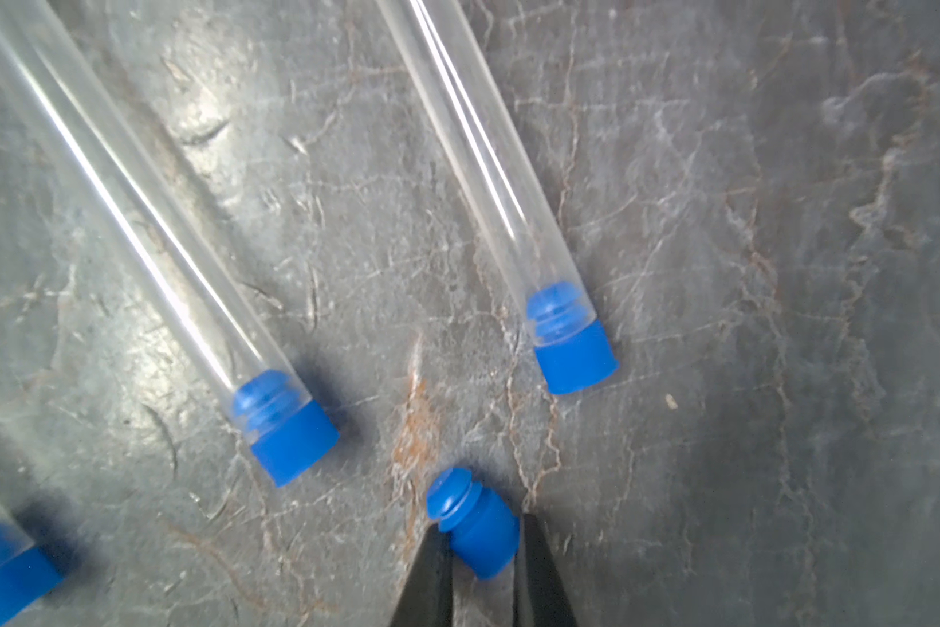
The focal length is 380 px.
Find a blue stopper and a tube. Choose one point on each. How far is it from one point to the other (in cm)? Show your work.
Blue stopper: pixel (471, 514), depth ≈ 8.8 cm
Tube: pixel (17, 34), depth ≈ 8.0 cm
Difference in the image plane ≈ 13.6 cm
Depth difference = 8.8 − 8.0 = 0.8 cm
Straight-line distance = √(difference in the image plane² + depth difference²) = √(13.6² + 0.8²) = 13.6 cm
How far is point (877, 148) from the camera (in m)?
0.095
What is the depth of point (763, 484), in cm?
10.5
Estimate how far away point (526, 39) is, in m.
0.087
